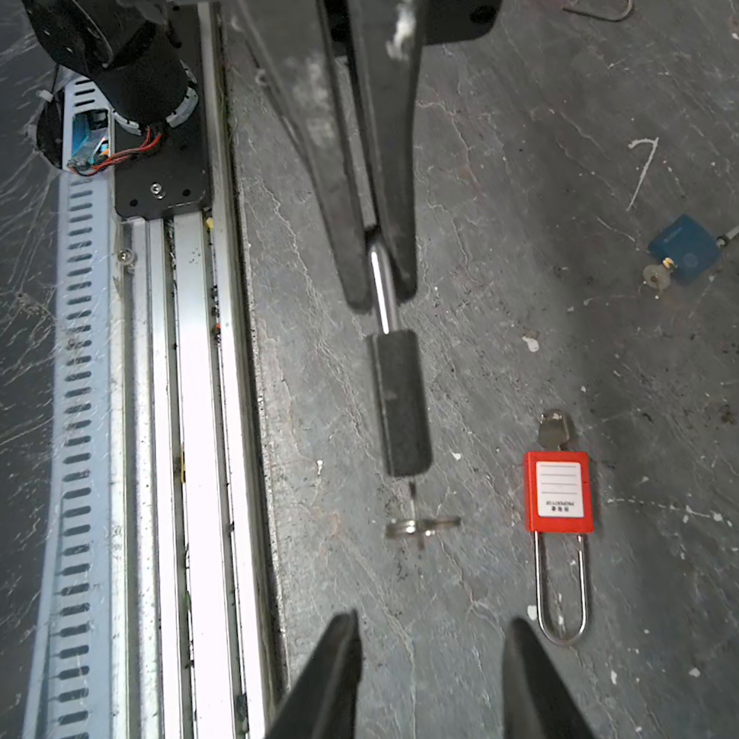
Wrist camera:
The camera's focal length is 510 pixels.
**Question:** relative position of the black lock seen at column 401, row 404 wrt fingertips in gripper coords
Measure in inches.
**Answer:** Left by 0.2 inches, up by 1.2 inches, forward by 1.1 inches

**Question:** Looking down the gripper's axis, how far ahead of the tips is the blue lock seen at column 683, row 257 in inches?
**Answer:** About 11.3 inches

**Question:** From the jaws, how far left or right is the blue lock seen at column 683, row 257 in inches?
**Answer:** Right by 7.3 inches

